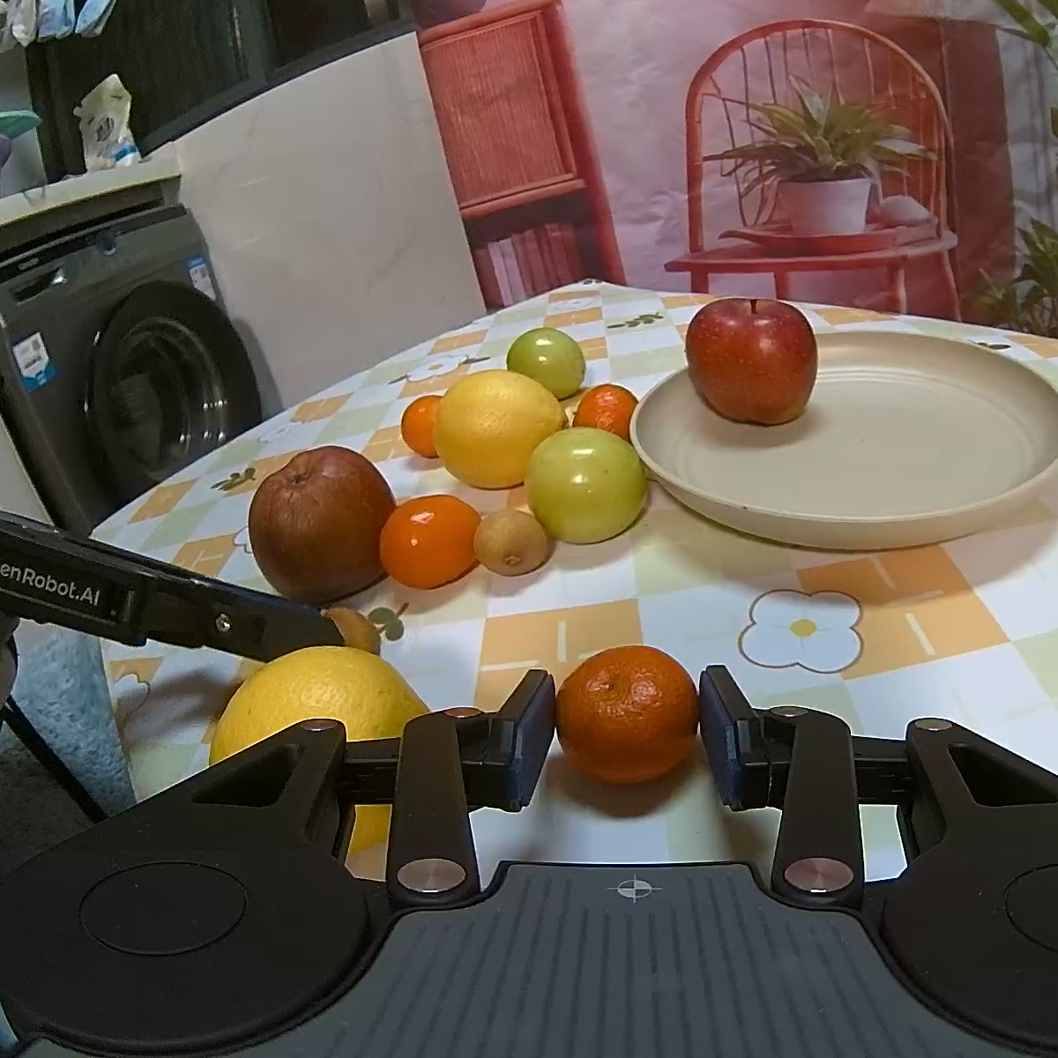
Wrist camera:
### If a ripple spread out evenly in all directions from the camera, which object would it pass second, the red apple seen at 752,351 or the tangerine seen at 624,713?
The red apple.

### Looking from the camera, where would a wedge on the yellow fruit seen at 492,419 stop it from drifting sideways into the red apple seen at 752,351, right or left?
Right.

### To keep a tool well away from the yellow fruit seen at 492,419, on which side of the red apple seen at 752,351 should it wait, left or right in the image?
Right.

